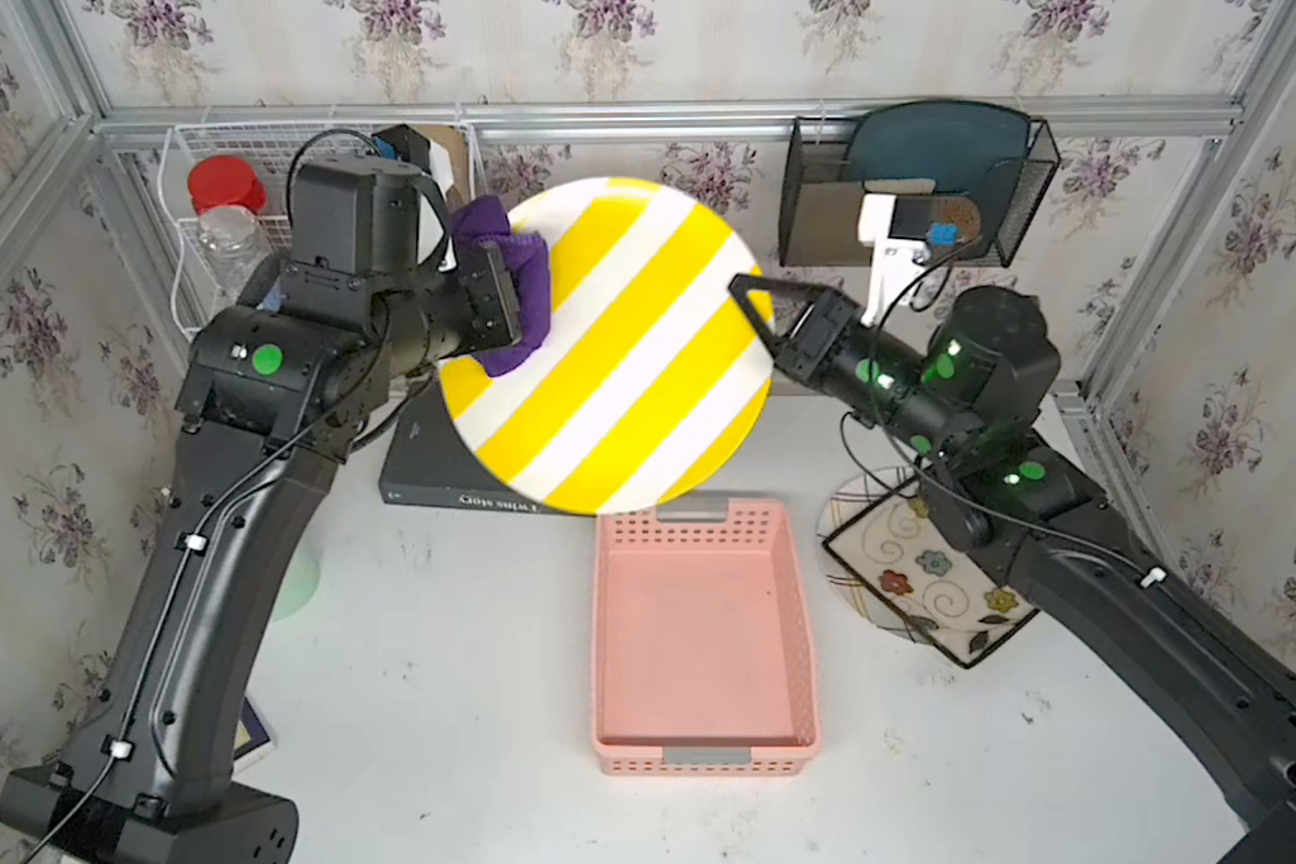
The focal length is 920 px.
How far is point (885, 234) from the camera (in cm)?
62.6
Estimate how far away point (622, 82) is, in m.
0.974
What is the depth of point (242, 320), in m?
0.458
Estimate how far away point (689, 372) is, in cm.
68.3
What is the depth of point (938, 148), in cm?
94.7
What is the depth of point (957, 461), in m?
0.580
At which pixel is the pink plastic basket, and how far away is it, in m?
(687, 587), 1.038 m
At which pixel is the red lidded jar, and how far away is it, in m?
(211, 181), 0.928 m
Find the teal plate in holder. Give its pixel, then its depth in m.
(960, 151), 0.939 m
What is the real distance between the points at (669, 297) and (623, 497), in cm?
15.2
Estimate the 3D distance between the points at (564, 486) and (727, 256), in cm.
20.9
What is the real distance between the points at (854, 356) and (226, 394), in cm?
38.9
